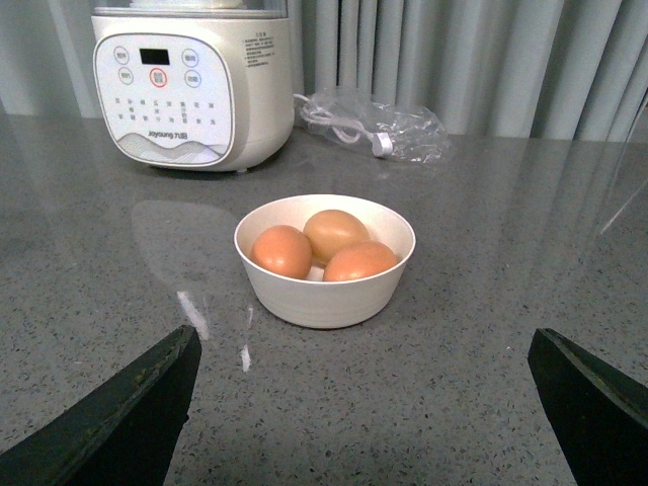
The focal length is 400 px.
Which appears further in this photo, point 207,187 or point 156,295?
point 207,187

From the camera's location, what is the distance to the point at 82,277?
305 millimetres

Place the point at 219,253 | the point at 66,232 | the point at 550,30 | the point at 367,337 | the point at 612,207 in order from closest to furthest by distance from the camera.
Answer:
1. the point at 367,337
2. the point at 219,253
3. the point at 66,232
4. the point at 612,207
5. the point at 550,30

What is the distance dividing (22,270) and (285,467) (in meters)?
0.267

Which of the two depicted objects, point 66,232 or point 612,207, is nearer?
point 66,232

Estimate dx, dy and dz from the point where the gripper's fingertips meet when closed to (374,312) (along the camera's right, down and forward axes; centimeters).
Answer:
(2.4, 1.9, 15.9)

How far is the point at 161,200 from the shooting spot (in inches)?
16.72

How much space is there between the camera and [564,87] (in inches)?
25.20

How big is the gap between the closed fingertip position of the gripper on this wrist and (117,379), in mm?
53

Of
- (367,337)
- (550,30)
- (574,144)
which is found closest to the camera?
(367,337)

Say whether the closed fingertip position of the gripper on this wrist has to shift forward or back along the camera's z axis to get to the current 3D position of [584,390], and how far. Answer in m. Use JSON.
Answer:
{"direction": "back", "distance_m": 0.019}

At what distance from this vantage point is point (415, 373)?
229mm

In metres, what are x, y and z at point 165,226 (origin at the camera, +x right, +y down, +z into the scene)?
(-0.150, -0.020, 0.377)

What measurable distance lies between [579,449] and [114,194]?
46.2cm

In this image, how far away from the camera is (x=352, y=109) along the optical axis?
59.1 cm

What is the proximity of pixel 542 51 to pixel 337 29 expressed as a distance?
1.018 ft

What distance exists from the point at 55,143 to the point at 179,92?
322mm

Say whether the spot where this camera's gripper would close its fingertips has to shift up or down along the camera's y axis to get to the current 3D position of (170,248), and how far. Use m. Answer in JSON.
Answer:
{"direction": "up", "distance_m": 0.022}

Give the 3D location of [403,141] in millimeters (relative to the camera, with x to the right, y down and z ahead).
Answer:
(104, -143, 537)

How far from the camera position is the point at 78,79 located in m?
0.694

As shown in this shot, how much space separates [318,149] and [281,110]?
0.110m

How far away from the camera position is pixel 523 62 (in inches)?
24.46

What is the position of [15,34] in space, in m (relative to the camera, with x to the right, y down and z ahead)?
(-0.528, -0.364, 0.682)

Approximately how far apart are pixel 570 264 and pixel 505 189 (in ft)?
0.532

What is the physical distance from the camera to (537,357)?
98mm

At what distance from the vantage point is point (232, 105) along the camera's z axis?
1.349 feet
